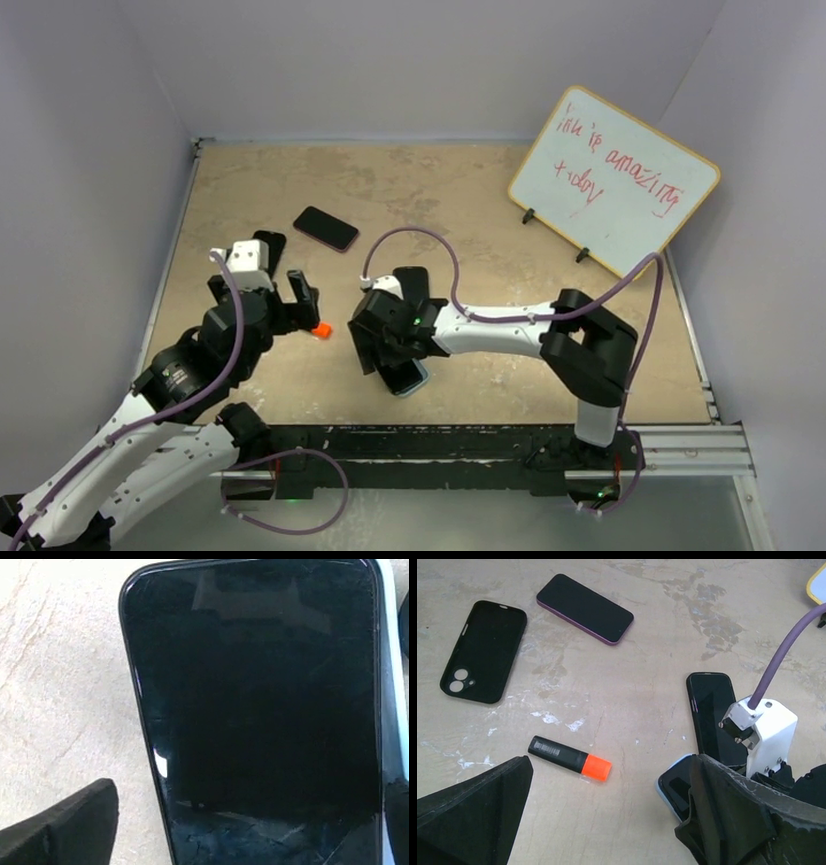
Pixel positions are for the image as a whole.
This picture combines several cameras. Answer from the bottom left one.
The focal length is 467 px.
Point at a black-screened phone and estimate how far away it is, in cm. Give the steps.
Location: (266, 745)
Edges: (152, 773), (382, 746)
Span in the image = √((382 − 152)² + (773 − 746)²) = 232 px
Actual span ≈ 7.3 cm
Depth = focal length × actual span / span in the image = 467 × 7.3 / 232 = 14.7 cm
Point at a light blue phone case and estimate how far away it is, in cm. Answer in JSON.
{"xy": [397, 745], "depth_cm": 15.1}
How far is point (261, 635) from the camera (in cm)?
13.2
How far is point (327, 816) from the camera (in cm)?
15.3
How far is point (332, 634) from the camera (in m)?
0.13
